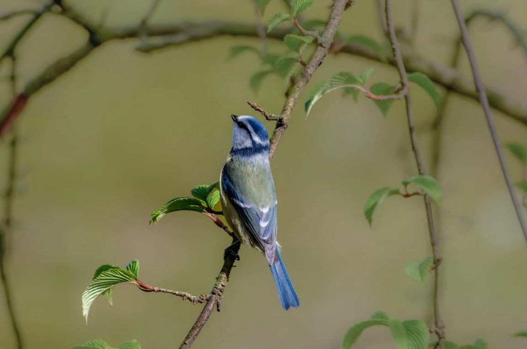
Q: Pixel x=84, y=215 and the blue tit at x=254, y=199: which is further from the camera?
A: pixel x=84, y=215
Q: Which is nearer to us in this shot, pixel x=179, y=144 or the serrated leaf at x=332, y=86?
A: the serrated leaf at x=332, y=86
Q: Let me know the depth of the young leaf cluster at x=372, y=90.
A: 467 mm
Q: Looking at this photo, what's the depth of pixel x=61, y=211?
A: 607 mm
Q: How far off is pixel x=161, y=299 from whoever took this picture?
A: 606 mm
